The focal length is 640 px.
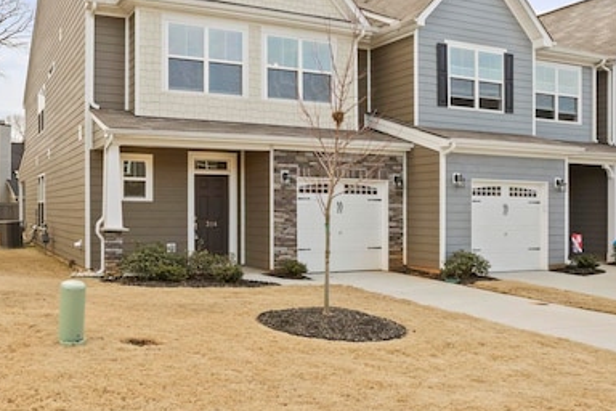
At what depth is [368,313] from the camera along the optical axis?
9369 millimetres

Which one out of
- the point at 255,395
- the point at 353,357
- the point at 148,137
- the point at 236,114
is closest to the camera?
the point at 255,395

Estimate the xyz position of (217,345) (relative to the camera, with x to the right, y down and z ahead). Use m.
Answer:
(-0.99, 1.51, 6.96)

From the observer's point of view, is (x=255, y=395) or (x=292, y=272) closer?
(x=255, y=395)

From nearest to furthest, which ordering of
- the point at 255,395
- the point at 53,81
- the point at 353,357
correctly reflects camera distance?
the point at 255,395 → the point at 353,357 → the point at 53,81

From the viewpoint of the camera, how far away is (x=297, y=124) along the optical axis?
15.0 m

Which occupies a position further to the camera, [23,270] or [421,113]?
[421,113]

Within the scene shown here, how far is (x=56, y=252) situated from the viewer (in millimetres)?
16179

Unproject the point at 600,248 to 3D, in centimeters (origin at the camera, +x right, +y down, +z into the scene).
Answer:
(829, 116, 1951)

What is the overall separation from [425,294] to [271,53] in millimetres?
6438

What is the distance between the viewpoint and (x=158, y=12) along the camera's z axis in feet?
43.2

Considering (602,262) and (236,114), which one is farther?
(602,262)

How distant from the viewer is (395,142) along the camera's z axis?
1533cm

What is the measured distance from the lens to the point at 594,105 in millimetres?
19945

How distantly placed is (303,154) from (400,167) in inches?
108

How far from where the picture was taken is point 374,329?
27.0ft

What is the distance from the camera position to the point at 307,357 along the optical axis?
6810 mm

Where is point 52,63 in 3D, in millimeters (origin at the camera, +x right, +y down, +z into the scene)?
(-7385, -4090, 17561)

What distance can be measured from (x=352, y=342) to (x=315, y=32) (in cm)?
944

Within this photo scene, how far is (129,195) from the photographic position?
1321cm

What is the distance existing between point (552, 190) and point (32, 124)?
1677 centimetres

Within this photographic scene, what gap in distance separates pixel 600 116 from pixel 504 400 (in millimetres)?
16459

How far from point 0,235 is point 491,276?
1398 centimetres
